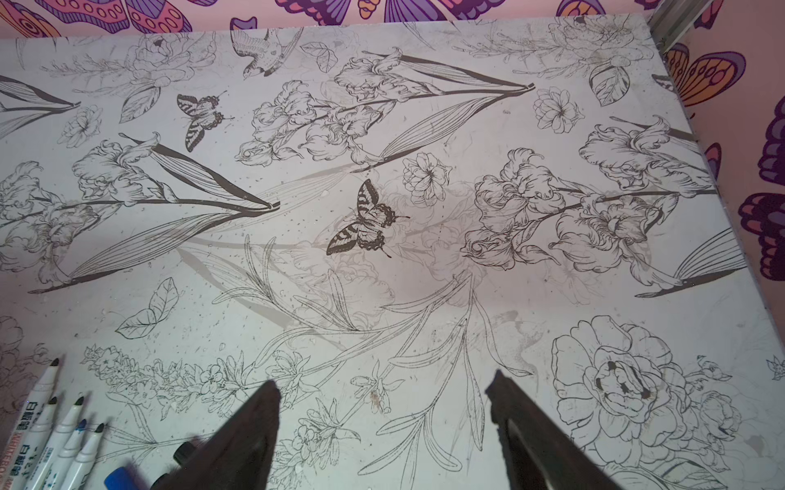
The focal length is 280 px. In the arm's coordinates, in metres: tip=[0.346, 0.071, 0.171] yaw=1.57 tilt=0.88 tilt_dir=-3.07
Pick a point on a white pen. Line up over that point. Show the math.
White pen: pixel (80, 468)
Where the gripper would land: (398, 377)
Error right in the picture ≈ -0.259 m
Error up in the picture ≈ -0.062 m
Picture right, in the arm's axes = (cos(yaw), sin(yaw)) = (cos(1.57), sin(1.57)) = (0.001, 1.000)
Picture up, in the arm's axes = (-sin(yaw), cos(yaw)) = (-1.000, 0.001)
Move = error right · picture right + error up · picture up = -0.259 · (0.001, 1.000) + (-0.062) · (-1.000, 0.001) = (0.062, -0.259) m
Goal = tip + move = (0.346, 0.071) + (0.062, -0.259) = (0.408, -0.188) m
Distance to move = √(0.062² + (-0.259)²) = 0.266 m
Lined up before moving (within 0.02 m)? 0.266 ≥ 0.02, so no
